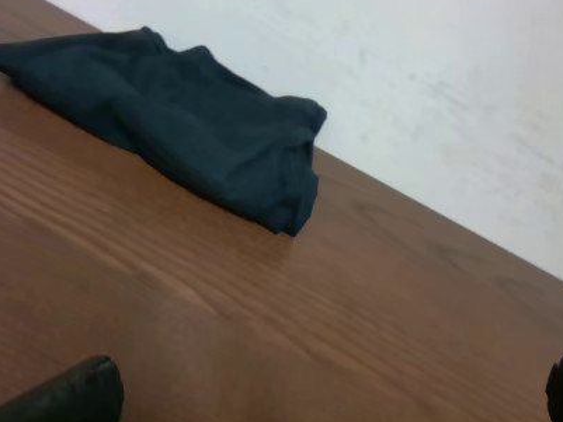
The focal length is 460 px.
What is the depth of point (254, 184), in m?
0.40
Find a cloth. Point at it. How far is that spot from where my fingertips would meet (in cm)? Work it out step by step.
Where the fingertips would meet: pixel (332, 380), depth ~ 9.5 cm
Cloth: pixel (155, 98), depth ~ 40.8 cm
Forward = object depth - fingertip depth = 40.8 - 9.5 = 31.3 cm
Right of the fingertips ~ -16.3 cm
Down from the fingertips ~ -14.2 cm
Straight-line distance = sqrt(forward**2 + right**2 + down**2) = sqrt(31.3**2 + (-16.3)**2 + (-14.2)**2) = 38.0 cm
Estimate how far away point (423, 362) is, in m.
0.38
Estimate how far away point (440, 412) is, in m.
0.34
